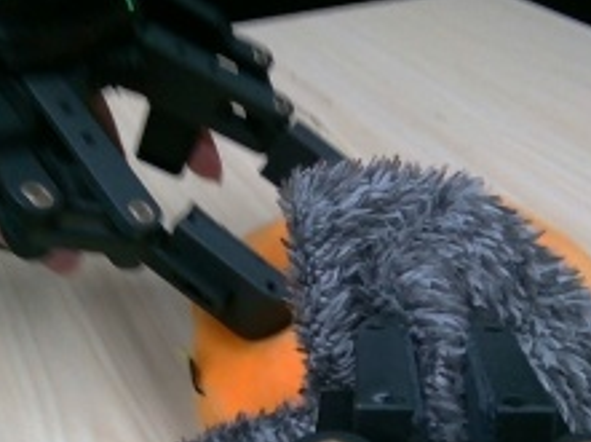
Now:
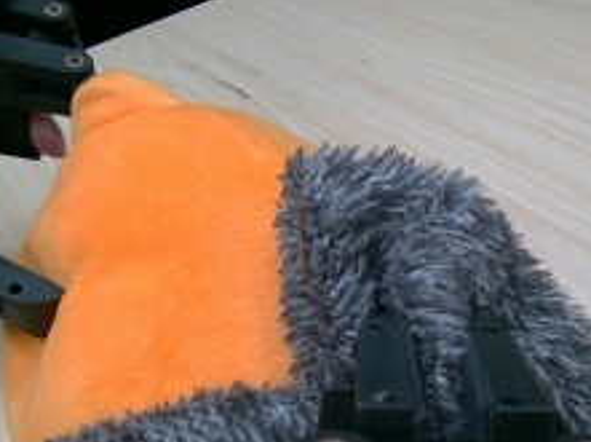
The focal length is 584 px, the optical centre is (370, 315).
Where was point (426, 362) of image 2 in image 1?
moved
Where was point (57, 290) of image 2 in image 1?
moved
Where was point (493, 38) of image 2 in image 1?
[565, 118]
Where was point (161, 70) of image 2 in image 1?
hidden
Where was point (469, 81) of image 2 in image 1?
[543, 156]
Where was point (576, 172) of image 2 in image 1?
out of view
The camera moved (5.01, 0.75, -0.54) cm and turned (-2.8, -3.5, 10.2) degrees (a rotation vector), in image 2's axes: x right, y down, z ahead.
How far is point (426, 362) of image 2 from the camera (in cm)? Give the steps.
In image 1: it moved, so can't triangulate
Estimated depth ≈ 9.6 cm
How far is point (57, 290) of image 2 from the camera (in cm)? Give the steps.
In image 1: it moved, so can't triangulate
Estimated depth ≈ 14.2 cm
